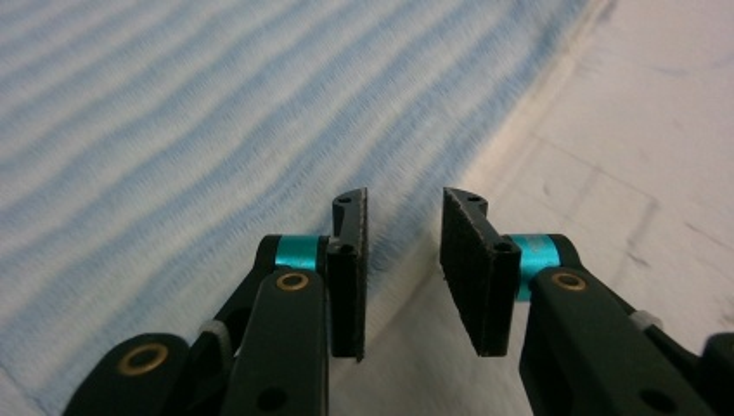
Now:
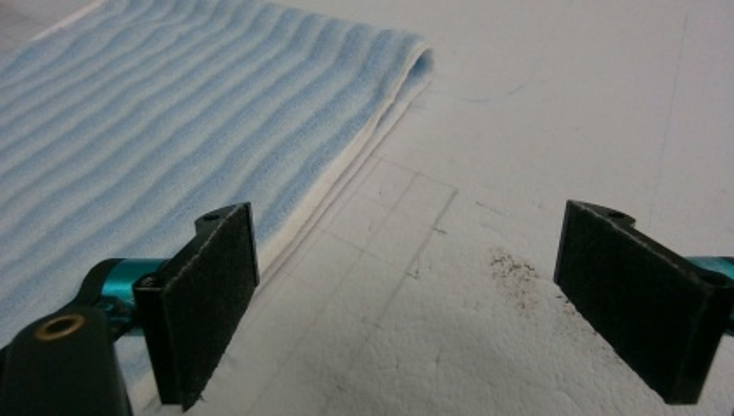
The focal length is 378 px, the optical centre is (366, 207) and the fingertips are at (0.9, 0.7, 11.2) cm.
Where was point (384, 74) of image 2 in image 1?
[551, 17]
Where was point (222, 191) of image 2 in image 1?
[338, 164]
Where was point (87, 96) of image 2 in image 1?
[142, 2]
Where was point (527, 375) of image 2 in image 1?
out of view
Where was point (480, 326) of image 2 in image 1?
out of view
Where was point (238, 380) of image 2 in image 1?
out of view
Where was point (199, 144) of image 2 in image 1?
[299, 88]
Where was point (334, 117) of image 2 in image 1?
[484, 71]
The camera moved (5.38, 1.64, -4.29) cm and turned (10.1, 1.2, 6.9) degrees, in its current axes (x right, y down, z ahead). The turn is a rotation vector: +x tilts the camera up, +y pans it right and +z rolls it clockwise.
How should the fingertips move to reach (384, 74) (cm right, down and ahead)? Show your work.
In image 1: (551, 17)
Lens distortion: small
Corrected for the turn = (551, 17) rotated by (-10.1, -1.2, -6.9) degrees = (510, 77)
Parallax in x = 510 - 384 = 126 px
Pixels from centre = 510 - 366 = 144 px
Depth = (focal length * move right - pixels from centre * move ahead) / parallax = (378 * 5.38 - 144 * (-4.29)) / 126 = (2033.64 - (-617.76)) / 126 = 2651.4 / 126 = 21.0 cm
Right of the camera = (x - centre x) * depth / focal length = (384 - 366) * 21.0 / 378 = 1.0 cm
Down from the camera = (y - centre y) * depth / focal length = (74 - 207) * 21.0 / 378 = -7.4 cm
From the fingertips = (right, down, depth) - fingertips = (1.0, -7.4, 21.0) - (0.9, 0.7, 11.2) = (0.1, -8.1, 9.8) cm
Between the fingers? no
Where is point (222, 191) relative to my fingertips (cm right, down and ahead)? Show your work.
In image 1: (338, 164)
Lens distortion: small
Corrected for the turn = (338, 164) rotated by (-10.1, -1.2, -6.9) degrees = (329, 235)
Parallax in x = 329 - 222 = 107 px
Pixels from centre = 329 - 366 = -37 px
Depth = (focal length * move right - pixels from centre * move ahead) / parallax = (378 * 5.38 - (-37) * (-4.29)) / 107 = (2033.64 - 158.73) / 107 = 1874.91 / 107 = 17.5 cm
Right of the camera = (x - centre x) * depth / focal length = (222 - 366) * 17.5 / 378 = -6.7 cm
Down from the camera = (y - centre y) * depth / focal length = (191 - 207) * 17.5 / 378 = -0.7 cm
From the fingertips = (right, down, depth) - fingertips = (-6.7, -0.7, 17.5) - (0.9, 0.7, 11.2) = (-7.6, -1.4, 6.3) cm
Between the fingers? no
